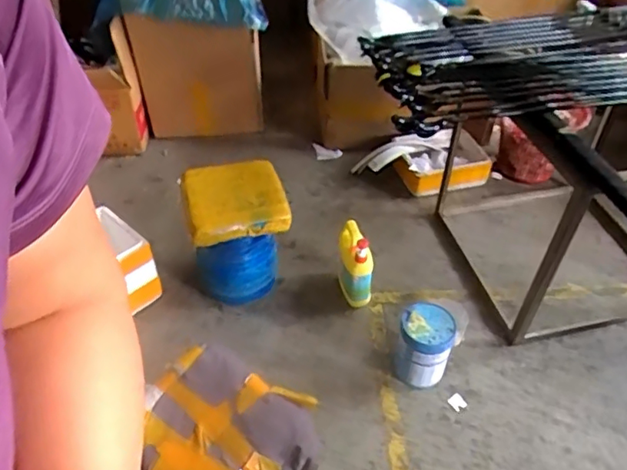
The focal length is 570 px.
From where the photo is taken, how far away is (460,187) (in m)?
1.78

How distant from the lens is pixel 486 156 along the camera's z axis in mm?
1738

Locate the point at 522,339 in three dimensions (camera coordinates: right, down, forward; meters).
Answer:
(0.531, 0.267, 1.439)

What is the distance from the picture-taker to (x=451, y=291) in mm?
1541

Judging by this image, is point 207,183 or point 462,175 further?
point 462,175

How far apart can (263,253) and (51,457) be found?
3.724 feet

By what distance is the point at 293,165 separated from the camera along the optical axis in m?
1.78

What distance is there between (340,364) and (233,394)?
41.4 centimetres

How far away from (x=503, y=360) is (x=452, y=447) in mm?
277

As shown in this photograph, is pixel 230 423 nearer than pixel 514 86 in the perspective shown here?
Yes

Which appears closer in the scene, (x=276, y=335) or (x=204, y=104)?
(x=276, y=335)

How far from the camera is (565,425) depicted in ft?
4.25

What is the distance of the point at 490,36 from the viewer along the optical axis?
1.29 meters

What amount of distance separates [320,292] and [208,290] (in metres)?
0.30

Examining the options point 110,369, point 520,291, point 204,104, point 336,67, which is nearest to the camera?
point 110,369

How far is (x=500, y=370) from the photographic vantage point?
138.5cm

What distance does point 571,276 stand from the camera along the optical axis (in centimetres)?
157.4

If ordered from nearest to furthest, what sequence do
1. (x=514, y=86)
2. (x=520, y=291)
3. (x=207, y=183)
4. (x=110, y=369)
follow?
(x=110, y=369) → (x=514, y=86) → (x=207, y=183) → (x=520, y=291)

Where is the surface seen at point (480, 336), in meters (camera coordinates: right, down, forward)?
(0.433, 0.264, 1.466)

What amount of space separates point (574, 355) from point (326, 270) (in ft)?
2.20

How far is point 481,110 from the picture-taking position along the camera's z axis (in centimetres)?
114.5

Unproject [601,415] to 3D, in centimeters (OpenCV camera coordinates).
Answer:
(65.7, 41.3, 129.2)

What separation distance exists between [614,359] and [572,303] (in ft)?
0.59
